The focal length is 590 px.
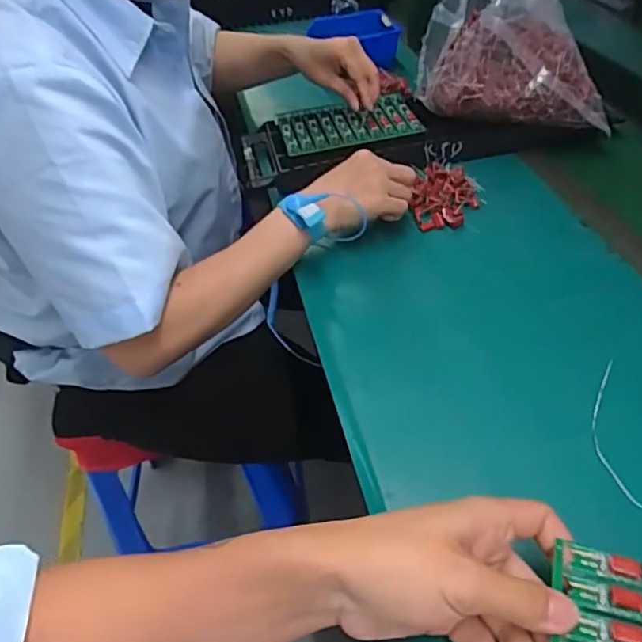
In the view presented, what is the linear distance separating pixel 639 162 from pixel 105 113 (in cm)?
57.5

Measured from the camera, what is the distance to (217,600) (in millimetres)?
317

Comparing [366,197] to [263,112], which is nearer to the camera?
[366,197]

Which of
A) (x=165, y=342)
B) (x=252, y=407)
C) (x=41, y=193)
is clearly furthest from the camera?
(x=252, y=407)

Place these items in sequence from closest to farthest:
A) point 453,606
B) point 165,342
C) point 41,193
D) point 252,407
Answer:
point 453,606 → point 41,193 → point 165,342 → point 252,407

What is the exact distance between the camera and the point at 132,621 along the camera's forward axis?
1.075 feet

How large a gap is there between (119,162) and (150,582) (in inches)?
12.62

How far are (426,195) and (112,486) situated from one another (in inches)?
25.51

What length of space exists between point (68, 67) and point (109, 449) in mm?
560

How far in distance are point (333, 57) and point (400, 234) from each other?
23.3 cm

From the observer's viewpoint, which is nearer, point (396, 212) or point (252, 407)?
point (396, 212)

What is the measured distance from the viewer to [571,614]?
28.4 centimetres

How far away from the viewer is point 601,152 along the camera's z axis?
2.248 feet

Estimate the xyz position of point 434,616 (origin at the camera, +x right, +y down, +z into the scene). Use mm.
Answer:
(54, 138, 277)

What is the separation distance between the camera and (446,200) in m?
0.615

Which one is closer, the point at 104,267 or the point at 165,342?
the point at 104,267

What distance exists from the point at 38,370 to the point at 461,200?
510mm

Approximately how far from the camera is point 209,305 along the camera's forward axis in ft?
1.785

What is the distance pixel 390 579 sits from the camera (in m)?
0.279

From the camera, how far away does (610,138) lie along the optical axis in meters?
0.686

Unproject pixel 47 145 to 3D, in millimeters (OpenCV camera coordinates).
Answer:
(-198, -130, 456)

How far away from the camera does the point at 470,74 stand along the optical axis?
0.666m

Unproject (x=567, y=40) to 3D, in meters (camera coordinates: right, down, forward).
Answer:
(0.283, -0.322, 0.647)
